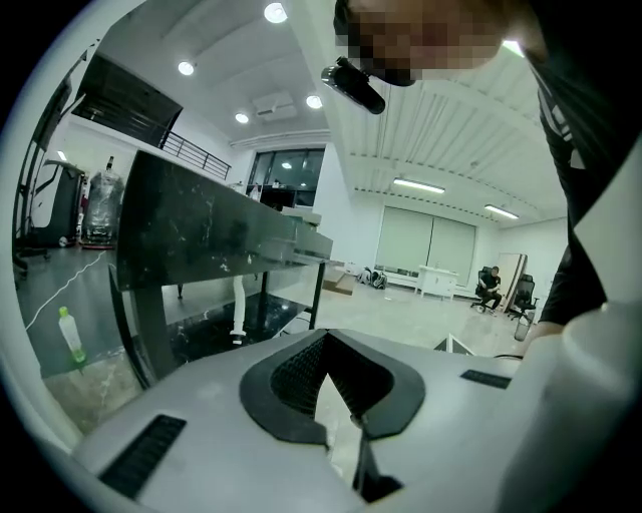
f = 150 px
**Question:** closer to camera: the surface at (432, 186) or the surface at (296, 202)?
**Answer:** surface at (432, 186)

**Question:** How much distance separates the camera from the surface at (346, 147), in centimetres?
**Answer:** 262

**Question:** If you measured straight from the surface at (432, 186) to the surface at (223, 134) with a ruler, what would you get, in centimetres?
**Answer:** 818

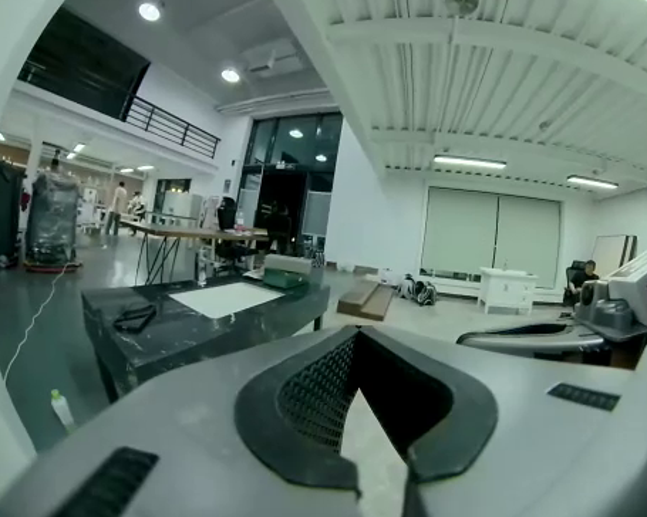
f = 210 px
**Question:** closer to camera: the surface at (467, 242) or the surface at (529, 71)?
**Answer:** surface at (529, 71)

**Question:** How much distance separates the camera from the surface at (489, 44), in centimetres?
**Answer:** 84

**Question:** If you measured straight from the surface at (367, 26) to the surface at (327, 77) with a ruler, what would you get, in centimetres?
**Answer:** 65

